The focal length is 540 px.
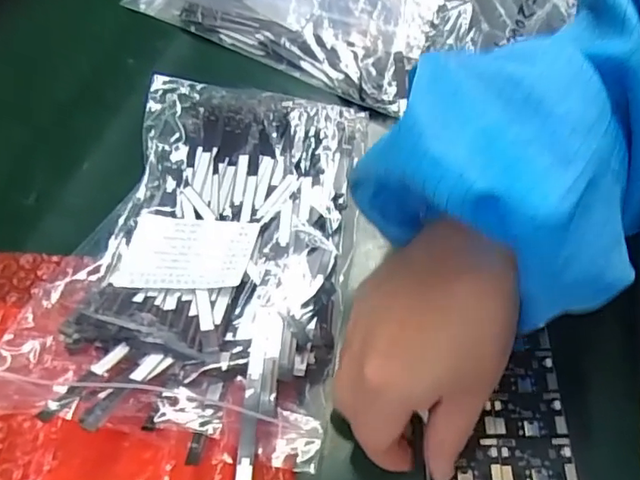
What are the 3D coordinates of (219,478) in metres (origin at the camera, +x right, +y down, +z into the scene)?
(-0.043, 0.103, 0.240)

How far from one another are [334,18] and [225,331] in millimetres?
251

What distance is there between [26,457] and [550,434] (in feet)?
0.81

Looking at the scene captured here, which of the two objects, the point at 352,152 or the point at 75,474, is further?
the point at 352,152

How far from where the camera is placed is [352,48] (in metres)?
0.40

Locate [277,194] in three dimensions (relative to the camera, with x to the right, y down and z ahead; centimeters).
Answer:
(-2.6, -2.8, 33.8)

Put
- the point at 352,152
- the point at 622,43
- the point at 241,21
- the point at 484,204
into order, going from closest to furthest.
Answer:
the point at 484,204
the point at 622,43
the point at 352,152
the point at 241,21

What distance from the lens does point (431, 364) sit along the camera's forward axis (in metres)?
0.21

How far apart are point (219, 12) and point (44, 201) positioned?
19.1 cm

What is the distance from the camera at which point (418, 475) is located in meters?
0.26

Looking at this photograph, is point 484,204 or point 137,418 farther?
point 137,418

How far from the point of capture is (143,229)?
0.32 m

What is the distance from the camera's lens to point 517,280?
20.3cm

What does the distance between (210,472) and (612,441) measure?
213mm

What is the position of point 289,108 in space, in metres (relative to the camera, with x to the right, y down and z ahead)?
(-0.020, -0.087, 0.360)

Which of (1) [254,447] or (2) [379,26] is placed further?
(2) [379,26]

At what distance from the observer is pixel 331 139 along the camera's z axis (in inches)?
13.63

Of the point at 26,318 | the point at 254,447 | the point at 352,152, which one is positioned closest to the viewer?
the point at 254,447

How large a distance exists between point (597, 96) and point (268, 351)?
0.18m

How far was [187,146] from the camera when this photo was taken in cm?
36.1

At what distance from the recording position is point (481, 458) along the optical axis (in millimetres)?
261

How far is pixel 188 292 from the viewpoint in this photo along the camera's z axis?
290 mm

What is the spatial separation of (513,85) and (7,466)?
0.27 meters
